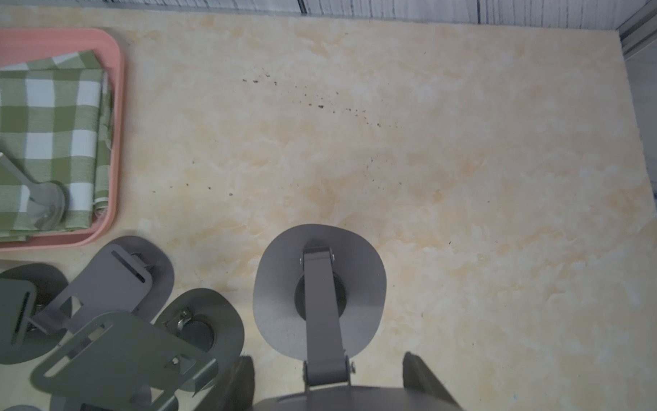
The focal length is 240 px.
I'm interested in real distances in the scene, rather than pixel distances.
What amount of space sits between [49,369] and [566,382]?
1.363 ft

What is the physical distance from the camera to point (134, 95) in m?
0.274

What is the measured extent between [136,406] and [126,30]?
0.353 m

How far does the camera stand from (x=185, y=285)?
0.235m

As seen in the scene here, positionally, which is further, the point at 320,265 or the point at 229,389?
the point at 320,265

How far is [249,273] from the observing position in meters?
0.241

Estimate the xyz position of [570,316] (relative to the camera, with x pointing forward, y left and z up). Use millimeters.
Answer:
(250, -257, -110)

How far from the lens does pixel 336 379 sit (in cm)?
8.6

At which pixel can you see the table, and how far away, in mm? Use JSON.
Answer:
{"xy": [475, 180], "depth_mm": 278}

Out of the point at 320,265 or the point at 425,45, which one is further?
the point at 425,45

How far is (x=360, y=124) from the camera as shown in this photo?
0.285 m

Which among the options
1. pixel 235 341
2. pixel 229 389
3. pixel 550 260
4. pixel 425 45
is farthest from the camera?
pixel 425 45

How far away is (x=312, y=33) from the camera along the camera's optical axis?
1.015 feet

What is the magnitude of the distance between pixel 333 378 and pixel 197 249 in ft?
0.679

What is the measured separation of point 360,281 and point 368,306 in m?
0.015

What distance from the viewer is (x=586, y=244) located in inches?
10.57

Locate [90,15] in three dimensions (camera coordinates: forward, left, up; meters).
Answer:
(0.293, 0.271, 0.201)

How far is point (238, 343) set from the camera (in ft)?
0.740

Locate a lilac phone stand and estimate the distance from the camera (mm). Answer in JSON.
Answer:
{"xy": [280, 318], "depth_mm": 141}
